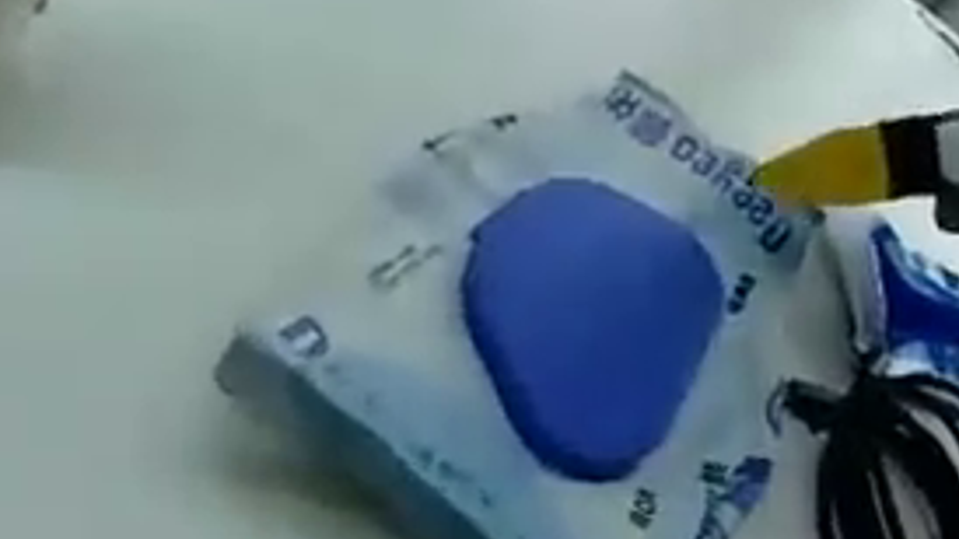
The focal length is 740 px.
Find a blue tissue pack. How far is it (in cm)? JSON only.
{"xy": [533, 351], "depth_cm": 17.2}
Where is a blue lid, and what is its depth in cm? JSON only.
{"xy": [589, 295], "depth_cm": 19.6}
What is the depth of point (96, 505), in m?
0.110
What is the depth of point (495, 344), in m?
0.168
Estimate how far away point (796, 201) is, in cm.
25.3
